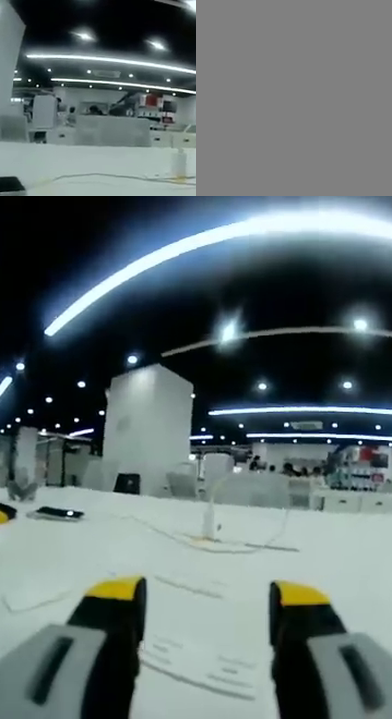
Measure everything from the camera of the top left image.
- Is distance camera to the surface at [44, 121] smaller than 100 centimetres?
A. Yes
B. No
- B
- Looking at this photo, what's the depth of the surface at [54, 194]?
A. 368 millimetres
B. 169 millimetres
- A
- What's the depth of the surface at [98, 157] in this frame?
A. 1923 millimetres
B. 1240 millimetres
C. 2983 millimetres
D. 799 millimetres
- D
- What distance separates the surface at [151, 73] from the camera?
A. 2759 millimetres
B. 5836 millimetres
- B
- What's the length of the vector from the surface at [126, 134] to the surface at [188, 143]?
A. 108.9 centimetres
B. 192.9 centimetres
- B
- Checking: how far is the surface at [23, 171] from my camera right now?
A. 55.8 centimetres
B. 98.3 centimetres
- A
